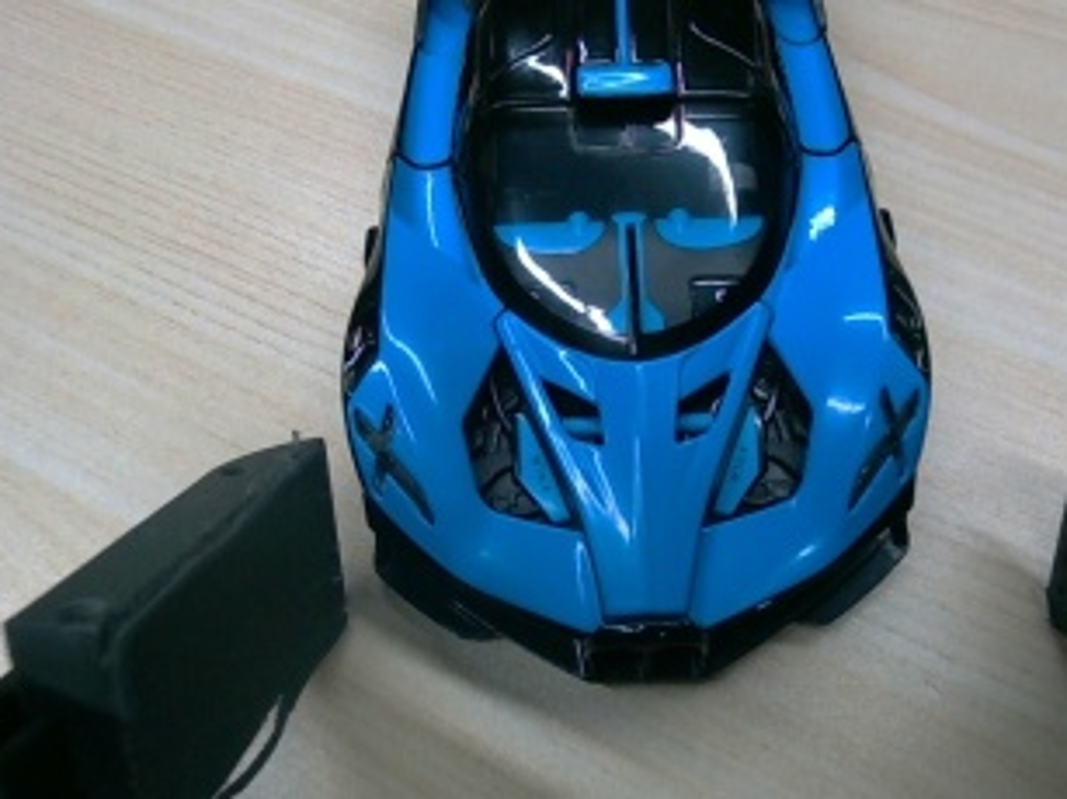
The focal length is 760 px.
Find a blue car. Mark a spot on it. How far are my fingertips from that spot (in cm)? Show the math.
Where the fingertips would meet: pixel (687, 460), depth ≈ 11.2 cm
Blue car: pixel (637, 366), depth ≈ 8.6 cm
Forward = object depth - fingertip depth = 8.6 - 11.2 = -2.6 cm
Right of the fingertips ≈ -0.8 cm
Down from the fingertips ≈ -1.2 cm
Distance = √(forward² + right² + down²) = √((-2.6)² + (-0.8)² + (-1.2)²) = 3.0 cm
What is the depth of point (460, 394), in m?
0.084
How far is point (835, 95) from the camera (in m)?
0.107
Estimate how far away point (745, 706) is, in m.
0.091
